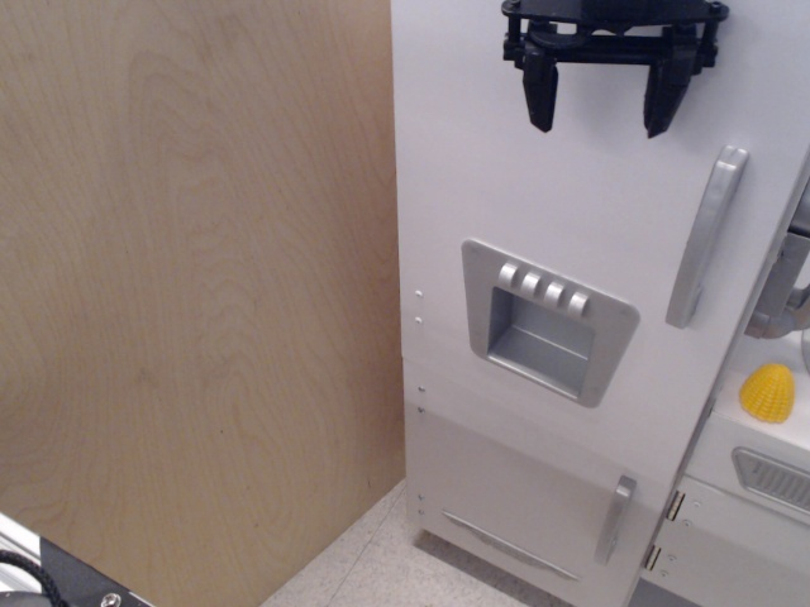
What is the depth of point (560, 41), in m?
0.379
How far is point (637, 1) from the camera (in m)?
0.345
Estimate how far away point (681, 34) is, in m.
0.362
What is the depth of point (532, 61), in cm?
37.5
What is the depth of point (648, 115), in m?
0.405
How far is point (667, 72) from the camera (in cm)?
36.7
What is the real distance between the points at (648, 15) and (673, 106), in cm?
4.9
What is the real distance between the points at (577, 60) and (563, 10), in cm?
2.7
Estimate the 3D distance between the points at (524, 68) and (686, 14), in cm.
7.7
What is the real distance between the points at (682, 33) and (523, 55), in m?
0.075
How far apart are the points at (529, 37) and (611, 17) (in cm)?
4.1
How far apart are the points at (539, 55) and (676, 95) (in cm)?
7.0
